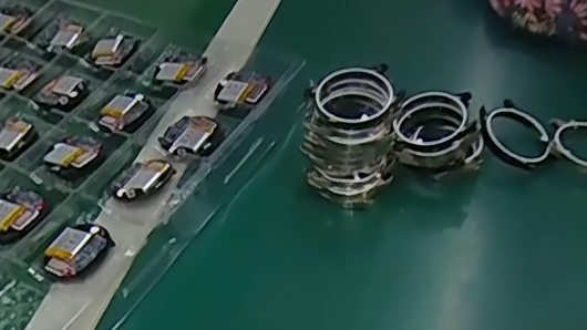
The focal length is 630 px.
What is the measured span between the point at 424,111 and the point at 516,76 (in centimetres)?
15.8

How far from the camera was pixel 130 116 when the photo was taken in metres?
0.48

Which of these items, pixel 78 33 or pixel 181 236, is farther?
pixel 78 33

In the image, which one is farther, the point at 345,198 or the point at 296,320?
the point at 296,320

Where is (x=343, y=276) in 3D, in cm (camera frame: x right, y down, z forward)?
(3.7, 8.1, 45.9)

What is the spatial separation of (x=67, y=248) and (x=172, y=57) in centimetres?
19.7

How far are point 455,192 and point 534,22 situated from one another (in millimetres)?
174

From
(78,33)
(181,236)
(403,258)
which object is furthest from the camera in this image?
(78,33)

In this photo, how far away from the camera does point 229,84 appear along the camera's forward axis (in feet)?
1.58

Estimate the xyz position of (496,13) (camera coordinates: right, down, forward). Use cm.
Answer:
(17.0, -12.6, 52.5)

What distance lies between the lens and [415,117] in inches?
16.69

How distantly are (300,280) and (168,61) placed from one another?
20.9 centimetres

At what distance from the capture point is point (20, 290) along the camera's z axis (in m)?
0.38

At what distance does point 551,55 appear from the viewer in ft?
1.61

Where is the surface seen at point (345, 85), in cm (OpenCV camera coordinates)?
(3.1, -4.8, 38.4)

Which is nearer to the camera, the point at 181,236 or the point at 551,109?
the point at 181,236

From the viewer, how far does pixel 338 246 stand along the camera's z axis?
450 mm

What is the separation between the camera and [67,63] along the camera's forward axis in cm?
54.6

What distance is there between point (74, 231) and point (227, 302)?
13.4cm

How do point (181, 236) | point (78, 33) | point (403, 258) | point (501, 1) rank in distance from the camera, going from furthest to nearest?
point (78, 33), point (501, 1), point (403, 258), point (181, 236)

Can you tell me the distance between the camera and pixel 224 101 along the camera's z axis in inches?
18.72

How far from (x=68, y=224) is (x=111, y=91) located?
0.473 ft

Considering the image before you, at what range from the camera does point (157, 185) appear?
1.370ft
